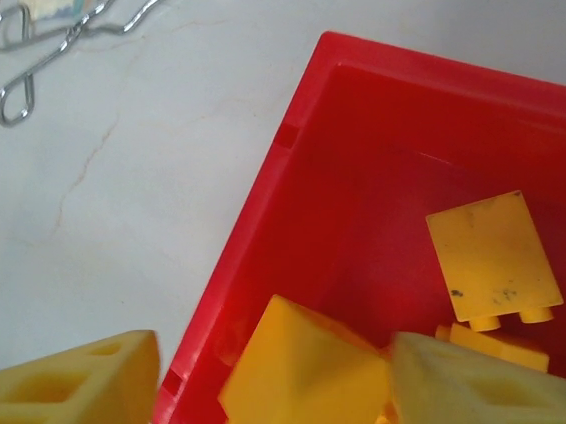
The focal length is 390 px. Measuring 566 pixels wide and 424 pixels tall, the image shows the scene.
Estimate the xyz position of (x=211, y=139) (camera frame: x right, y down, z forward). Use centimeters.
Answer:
(-4.3, -4.3, 23.2)

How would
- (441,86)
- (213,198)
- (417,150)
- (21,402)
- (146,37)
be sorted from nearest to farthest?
(21,402), (441,86), (417,150), (213,198), (146,37)

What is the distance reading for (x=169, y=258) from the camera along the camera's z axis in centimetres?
23.4

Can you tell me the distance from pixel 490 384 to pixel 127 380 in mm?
68

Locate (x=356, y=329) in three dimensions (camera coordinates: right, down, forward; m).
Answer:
(0.033, 0.054, 0.180)

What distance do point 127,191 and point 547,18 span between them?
0.791ft

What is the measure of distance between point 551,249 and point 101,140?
0.267 m

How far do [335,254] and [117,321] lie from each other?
0.150m

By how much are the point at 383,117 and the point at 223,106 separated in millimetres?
117

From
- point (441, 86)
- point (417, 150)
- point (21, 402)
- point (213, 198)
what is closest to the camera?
point (21, 402)

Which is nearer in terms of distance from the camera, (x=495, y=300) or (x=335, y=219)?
(x=495, y=300)

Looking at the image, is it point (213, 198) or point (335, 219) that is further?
point (213, 198)

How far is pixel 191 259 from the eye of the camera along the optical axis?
0.227 metres

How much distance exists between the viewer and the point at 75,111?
11.31 inches

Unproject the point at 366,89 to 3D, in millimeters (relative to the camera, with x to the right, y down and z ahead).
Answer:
(26, -39, 124)

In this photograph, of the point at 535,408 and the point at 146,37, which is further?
the point at 146,37

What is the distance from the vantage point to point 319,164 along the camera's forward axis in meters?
0.142

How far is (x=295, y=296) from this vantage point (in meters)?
0.175

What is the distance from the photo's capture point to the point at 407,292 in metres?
0.173

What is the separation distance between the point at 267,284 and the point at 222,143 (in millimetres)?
108

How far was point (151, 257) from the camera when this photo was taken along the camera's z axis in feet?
0.787

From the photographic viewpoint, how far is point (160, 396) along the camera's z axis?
131 millimetres

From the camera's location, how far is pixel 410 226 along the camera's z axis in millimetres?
176
